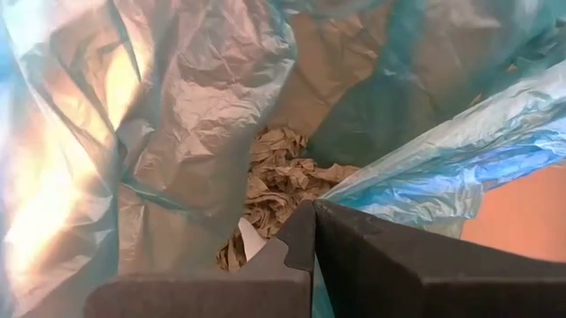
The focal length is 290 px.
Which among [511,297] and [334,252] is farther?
[334,252]

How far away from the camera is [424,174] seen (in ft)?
0.373

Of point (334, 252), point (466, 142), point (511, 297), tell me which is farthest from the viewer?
point (466, 142)

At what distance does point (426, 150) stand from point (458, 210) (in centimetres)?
2.8

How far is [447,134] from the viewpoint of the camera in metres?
0.114

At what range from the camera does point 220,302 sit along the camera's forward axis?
3.5 cm

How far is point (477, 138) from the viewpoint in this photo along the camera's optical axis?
0.374ft

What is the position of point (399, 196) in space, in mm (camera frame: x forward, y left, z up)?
(114, -46, -14)

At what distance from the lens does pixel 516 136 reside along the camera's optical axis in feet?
0.383

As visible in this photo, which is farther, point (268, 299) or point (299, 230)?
point (299, 230)

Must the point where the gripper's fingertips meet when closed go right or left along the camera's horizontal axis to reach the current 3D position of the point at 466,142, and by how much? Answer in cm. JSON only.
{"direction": "right", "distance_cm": 6.2}

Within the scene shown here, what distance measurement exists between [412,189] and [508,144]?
45 millimetres

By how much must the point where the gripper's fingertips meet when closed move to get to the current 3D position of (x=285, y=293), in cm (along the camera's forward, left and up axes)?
(-7.3, 1.0, 0.2)

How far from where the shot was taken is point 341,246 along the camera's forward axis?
7.0cm

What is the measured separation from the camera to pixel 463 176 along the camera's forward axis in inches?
4.51

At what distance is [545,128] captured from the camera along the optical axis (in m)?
0.117

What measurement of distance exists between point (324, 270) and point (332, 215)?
0.62 inches

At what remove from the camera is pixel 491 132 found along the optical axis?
11.4 cm

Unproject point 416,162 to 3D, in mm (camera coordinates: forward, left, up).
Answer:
(112, -52, -1)

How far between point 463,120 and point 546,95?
0.120 feet

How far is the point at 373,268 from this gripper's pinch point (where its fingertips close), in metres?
0.057

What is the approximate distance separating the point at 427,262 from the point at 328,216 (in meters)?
0.040

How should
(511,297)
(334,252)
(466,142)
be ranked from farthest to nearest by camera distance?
(466,142), (334,252), (511,297)

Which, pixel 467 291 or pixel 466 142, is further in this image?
pixel 466 142

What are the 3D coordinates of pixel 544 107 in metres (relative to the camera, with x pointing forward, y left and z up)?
(0.117, -0.107, 0.022)
